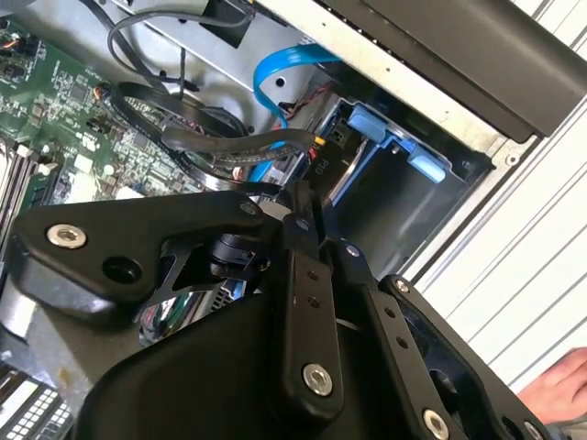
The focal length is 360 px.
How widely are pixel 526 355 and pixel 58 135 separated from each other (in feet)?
1.632

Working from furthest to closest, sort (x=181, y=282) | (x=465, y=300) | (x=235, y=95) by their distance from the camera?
(x=465, y=300), (x=235, y=95), (x=181, y=282)

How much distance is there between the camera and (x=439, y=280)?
35.2cm

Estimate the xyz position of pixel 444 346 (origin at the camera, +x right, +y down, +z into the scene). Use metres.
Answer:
(0.041, 0.035, 0.098)

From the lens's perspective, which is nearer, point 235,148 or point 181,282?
point 181,282

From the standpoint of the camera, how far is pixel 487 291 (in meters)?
0.352

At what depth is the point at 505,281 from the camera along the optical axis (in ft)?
1.136

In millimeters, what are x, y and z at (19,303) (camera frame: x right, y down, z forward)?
(-51, 16, 67)

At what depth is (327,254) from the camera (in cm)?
12.7

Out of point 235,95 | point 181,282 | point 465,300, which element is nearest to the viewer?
point 181,282

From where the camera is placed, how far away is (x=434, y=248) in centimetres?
16.0

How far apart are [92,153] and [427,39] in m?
0.281

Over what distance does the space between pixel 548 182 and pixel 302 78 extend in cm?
24.3

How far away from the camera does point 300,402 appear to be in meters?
0.060

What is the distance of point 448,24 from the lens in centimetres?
12.7

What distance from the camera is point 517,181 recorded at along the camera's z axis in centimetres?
30.9

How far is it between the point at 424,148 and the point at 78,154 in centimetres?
28.3

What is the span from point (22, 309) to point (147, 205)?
0.035 m

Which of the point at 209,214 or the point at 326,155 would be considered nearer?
the point at 209,214

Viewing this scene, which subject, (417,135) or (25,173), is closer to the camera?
(417,135)

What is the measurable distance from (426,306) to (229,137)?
225mm

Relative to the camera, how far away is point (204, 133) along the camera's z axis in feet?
0.957

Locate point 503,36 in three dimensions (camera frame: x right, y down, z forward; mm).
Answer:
(76, -65, 128)
